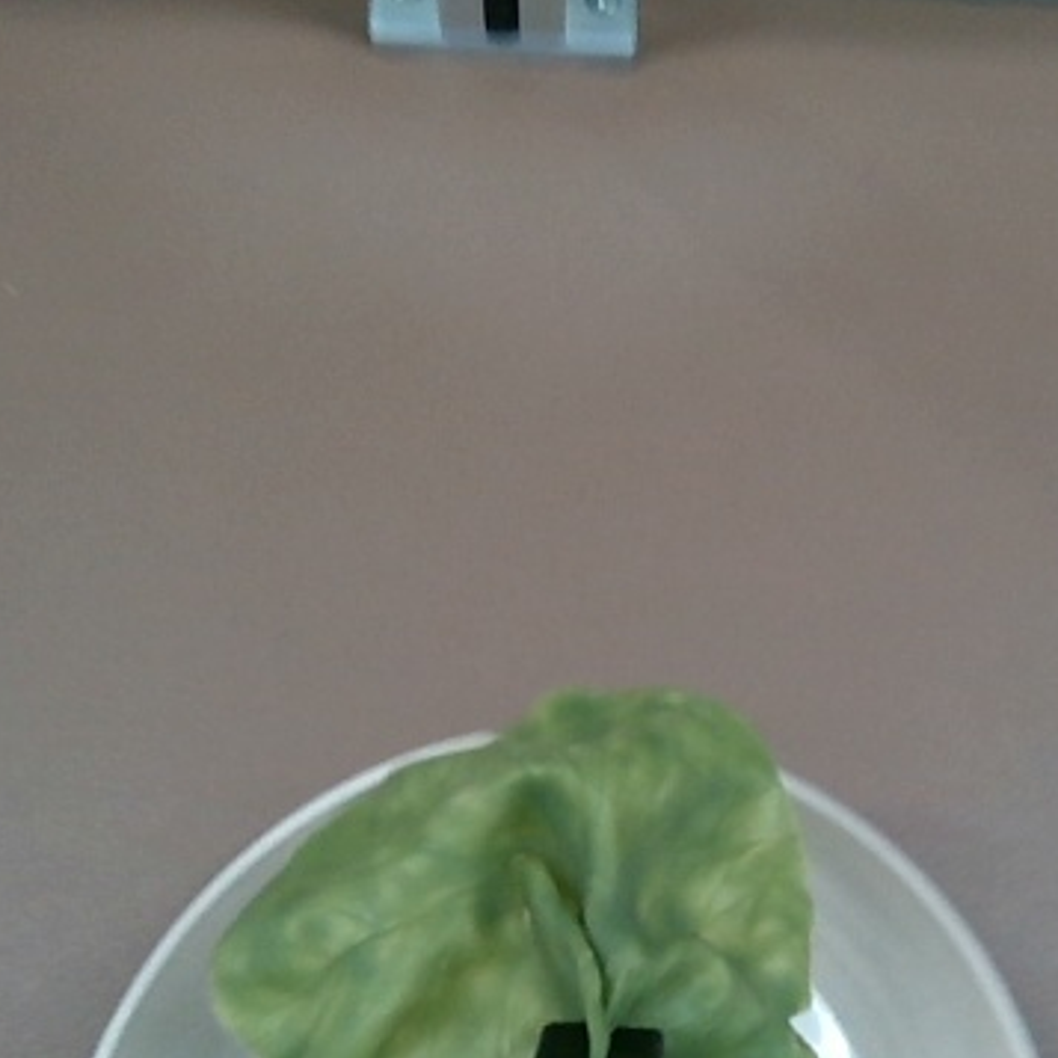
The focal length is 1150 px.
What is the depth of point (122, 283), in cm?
30.8
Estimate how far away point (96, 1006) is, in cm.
24.8
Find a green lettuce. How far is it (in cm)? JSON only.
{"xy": [594, 869], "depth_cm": 15.6}
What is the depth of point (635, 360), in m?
0.315
